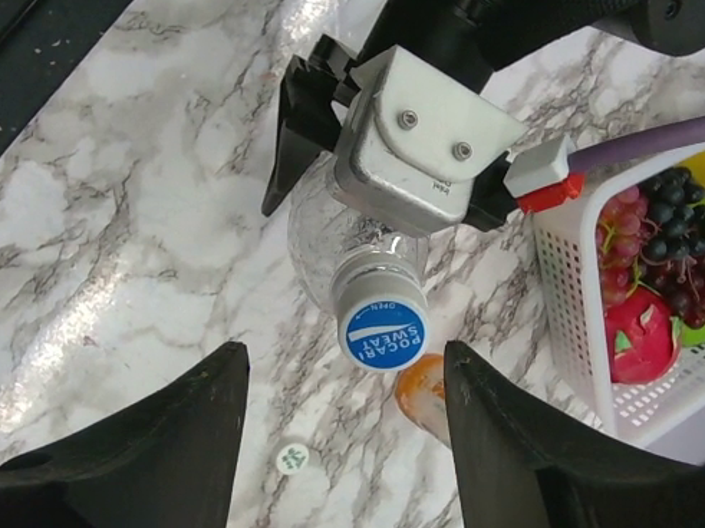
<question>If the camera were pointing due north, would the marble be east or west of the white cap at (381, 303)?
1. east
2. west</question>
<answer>2.</answer>
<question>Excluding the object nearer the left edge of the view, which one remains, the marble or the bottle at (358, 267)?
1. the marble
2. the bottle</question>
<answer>2.</answer>
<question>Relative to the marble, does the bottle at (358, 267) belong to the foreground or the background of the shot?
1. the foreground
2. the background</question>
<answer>1.</answer>
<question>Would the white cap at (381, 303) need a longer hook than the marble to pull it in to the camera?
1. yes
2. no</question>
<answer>2.</answer>
